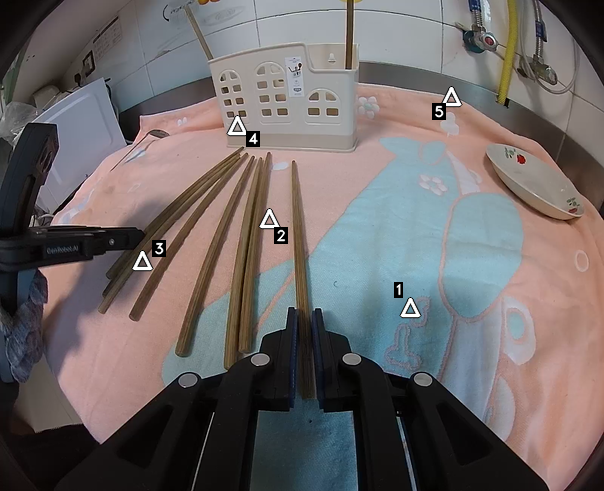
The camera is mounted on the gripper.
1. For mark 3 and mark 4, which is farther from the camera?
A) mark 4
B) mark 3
A
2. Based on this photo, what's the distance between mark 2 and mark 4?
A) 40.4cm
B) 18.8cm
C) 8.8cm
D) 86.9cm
B
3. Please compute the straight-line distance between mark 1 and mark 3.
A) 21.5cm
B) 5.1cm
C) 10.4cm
A
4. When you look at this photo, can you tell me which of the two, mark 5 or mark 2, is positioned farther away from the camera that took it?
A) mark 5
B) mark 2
A
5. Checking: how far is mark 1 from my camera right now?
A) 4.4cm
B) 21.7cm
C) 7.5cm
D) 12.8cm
D
